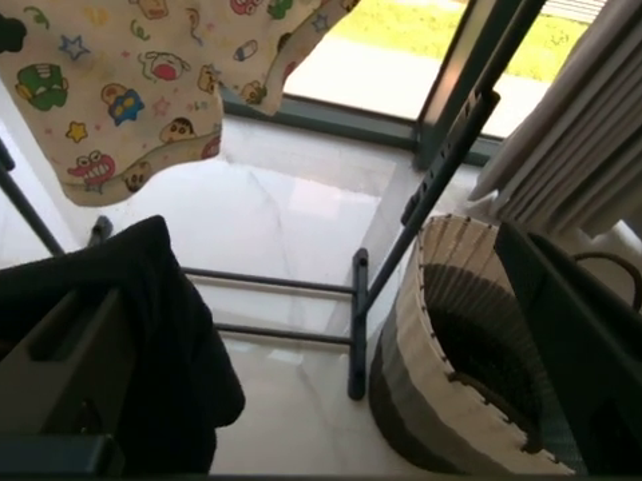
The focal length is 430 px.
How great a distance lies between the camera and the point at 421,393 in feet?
2.490

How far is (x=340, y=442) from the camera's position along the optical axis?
3.283ft

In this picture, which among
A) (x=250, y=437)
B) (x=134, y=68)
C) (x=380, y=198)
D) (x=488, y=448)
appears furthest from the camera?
(x=380, y=198)

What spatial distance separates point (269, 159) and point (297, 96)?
27.8 centimetres

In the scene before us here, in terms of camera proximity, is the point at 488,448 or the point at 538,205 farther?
the point at 538,205

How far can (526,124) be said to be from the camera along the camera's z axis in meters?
1.152

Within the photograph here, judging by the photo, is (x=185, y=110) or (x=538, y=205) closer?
(x=185, y=110)

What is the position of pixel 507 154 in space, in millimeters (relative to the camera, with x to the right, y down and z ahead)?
(518, -241, 1231)

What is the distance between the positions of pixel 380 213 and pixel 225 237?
48.9 centimetres

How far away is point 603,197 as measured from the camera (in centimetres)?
123.7

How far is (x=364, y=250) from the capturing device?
126.8cm

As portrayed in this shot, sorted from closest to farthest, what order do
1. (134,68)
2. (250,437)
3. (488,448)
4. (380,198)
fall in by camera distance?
(134,68) < (488,448) < (250,437) < (380,198)

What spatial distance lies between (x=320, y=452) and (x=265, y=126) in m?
1.033

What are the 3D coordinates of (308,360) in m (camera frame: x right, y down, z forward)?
(-0.033, 0.300, 1.084)

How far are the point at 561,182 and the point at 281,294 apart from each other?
0.824 meters

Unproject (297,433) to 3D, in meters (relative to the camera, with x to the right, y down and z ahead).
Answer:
(-0.055, 0.448, 0.994)

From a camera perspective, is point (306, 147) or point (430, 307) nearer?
point (430, 307)

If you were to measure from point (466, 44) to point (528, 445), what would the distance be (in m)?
0.970

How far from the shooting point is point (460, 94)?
47.94 inches

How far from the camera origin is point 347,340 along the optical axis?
1.112 metres

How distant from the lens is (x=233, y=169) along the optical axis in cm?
138.3

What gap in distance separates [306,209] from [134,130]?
2.746ft

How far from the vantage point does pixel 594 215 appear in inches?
51.94
